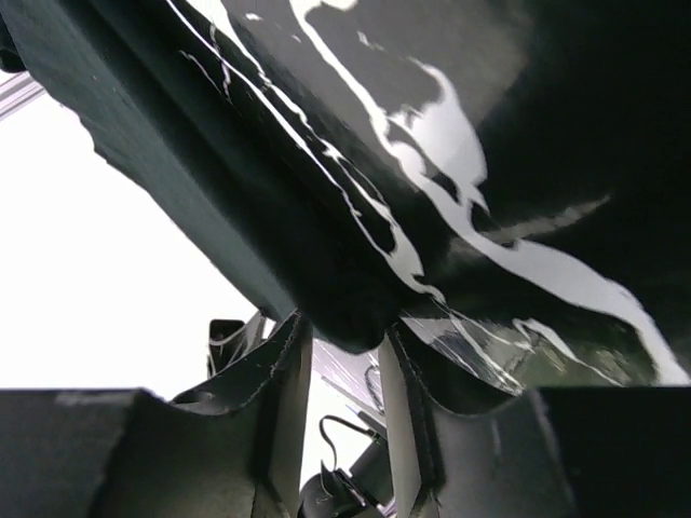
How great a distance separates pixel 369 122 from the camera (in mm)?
75

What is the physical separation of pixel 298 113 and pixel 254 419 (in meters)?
0.06

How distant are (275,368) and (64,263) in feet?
2.52

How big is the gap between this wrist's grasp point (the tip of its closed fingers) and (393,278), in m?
0.03

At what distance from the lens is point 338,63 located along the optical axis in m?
0.07

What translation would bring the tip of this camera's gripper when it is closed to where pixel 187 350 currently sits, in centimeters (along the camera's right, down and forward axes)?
(-28.8, 13.5, 60.1)

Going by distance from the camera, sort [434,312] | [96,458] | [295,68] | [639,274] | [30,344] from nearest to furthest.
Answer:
1. [96,458]
2. [639,274]
3. [295,68]
4. [434,312]
5. [30,344]

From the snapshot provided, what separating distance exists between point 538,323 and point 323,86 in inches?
2.38

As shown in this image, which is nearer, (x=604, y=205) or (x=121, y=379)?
(x=604, y=205)

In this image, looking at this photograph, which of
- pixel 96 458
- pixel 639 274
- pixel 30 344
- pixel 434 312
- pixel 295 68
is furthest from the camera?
pixel 30 344

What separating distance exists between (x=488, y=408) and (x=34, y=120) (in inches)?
34.67

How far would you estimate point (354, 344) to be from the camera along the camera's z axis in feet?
0.41

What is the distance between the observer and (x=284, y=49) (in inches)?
3.05

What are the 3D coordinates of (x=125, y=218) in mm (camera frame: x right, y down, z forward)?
(-391, -79, 733)

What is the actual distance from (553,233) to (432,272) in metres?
0.04

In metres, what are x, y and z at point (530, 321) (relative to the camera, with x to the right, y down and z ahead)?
(0.036, 0.011, 0.083)

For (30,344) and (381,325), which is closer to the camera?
(381,325)

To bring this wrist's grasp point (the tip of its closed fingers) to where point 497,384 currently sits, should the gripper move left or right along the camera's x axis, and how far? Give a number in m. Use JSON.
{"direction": "right", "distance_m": 0.044}

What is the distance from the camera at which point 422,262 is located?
101 mm

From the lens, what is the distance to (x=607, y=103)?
0.04 m

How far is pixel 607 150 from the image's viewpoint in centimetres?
4.6

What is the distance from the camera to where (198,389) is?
82 mm

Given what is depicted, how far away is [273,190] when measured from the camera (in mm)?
119

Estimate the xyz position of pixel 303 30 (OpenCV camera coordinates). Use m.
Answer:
(-0.008, -0.039, 0.070)

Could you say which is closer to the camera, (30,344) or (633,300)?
(633,300)

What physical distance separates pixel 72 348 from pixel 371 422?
514 millimetres

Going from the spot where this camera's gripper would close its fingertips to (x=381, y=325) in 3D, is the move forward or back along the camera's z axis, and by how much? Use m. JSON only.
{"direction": "back", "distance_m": 0.024}
